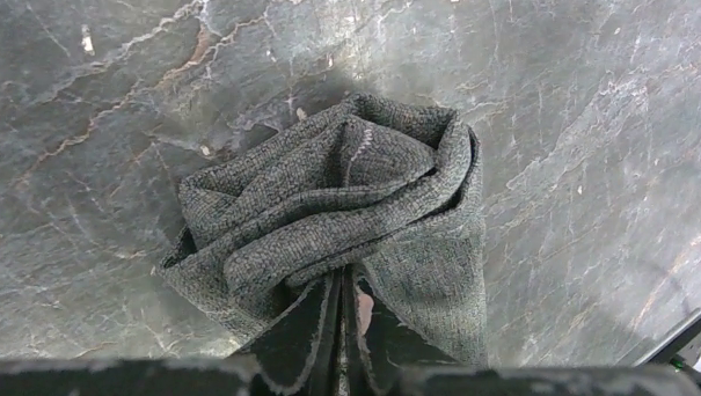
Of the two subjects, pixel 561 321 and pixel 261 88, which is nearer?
pixel 261 88

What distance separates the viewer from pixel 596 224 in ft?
0.88

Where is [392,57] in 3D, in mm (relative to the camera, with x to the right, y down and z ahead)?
(12, -40, 144)

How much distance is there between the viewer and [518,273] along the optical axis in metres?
0.24

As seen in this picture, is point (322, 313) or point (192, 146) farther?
point (192, 146)

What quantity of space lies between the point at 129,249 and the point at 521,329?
0.22 m

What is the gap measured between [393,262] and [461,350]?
0.06 metres

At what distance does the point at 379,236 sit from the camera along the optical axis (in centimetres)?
12.6

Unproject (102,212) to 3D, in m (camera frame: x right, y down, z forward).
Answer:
(-0.057, 0.003, 0.115)

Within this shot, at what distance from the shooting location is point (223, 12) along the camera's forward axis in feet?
0.37

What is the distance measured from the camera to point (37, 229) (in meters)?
0.11

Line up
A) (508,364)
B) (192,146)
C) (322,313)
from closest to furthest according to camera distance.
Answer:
(322,313)
(192,146)
(508,364)

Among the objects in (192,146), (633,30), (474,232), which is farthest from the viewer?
(633,30)

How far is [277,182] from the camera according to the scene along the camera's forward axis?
127 mm

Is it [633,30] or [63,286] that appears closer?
[63,286]

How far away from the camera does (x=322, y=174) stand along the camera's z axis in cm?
13.2

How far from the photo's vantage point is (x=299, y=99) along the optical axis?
0.13 metres

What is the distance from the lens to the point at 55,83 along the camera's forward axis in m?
0.10

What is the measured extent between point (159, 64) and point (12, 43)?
2.7 centimetres

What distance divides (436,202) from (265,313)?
5.3cm

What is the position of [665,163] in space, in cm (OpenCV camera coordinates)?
(18.2, -2.0, 28.8)

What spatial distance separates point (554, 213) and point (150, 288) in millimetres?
184

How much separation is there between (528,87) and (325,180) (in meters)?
0.10
